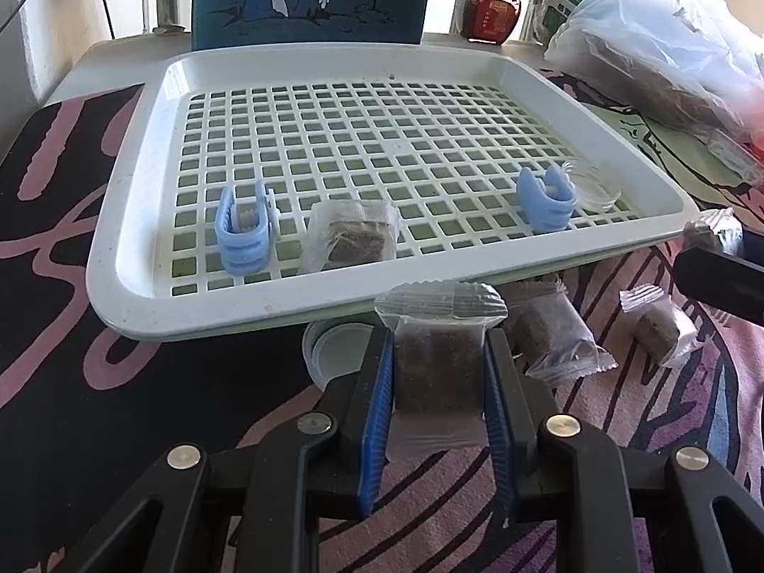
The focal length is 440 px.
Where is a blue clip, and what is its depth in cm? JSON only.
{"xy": [546, 209], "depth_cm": 21.6}
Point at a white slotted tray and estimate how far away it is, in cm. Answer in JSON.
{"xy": [429, 129], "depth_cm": 29.3}
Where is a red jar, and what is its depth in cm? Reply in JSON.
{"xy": [488, 7], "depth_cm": 52.1}
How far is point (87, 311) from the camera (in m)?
0.141
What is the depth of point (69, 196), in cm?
18.7
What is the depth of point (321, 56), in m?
0.317
